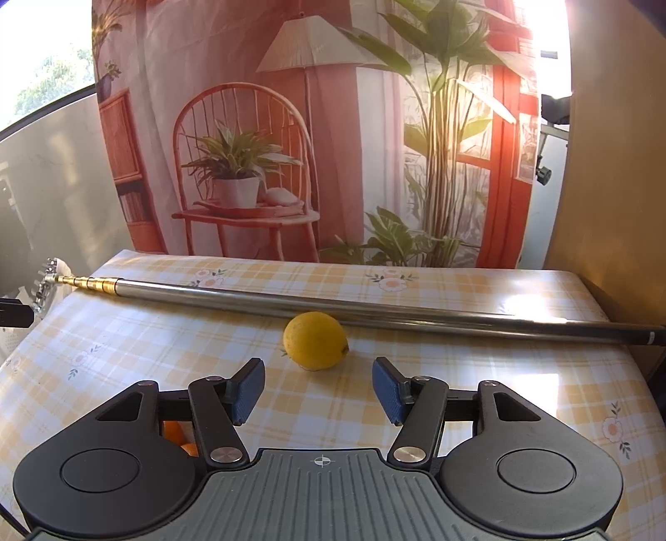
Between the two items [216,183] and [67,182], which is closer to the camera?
[216,183]

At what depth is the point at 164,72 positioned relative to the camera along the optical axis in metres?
0.609

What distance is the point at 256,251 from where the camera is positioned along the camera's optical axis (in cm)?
87.0

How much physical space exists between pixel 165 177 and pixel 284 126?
0.417 m

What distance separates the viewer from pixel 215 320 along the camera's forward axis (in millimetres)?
381

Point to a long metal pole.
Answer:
[333,306]

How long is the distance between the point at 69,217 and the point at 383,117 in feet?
4.305

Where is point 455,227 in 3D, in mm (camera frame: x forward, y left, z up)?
(650, -309, 144)

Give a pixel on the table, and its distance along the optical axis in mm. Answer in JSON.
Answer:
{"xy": [125, 354], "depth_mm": 337}

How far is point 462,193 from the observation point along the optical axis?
602 millimetres

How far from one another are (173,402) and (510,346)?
336 millimetres

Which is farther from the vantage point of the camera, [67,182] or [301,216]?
[67,182]

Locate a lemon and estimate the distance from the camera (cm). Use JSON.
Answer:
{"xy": [315, 341], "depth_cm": 28.4}

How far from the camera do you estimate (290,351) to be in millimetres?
292

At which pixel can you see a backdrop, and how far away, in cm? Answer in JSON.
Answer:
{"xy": [291, 125], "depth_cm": 63.6}

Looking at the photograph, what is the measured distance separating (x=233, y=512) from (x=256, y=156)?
770 mm

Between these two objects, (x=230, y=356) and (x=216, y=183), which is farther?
(x=216, y=183)

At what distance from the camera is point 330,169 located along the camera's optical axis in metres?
0.678

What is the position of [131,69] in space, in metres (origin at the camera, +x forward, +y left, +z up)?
(0.615, 0.550, 0.651)

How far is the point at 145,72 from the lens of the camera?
615 mm

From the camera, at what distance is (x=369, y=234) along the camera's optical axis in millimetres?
745
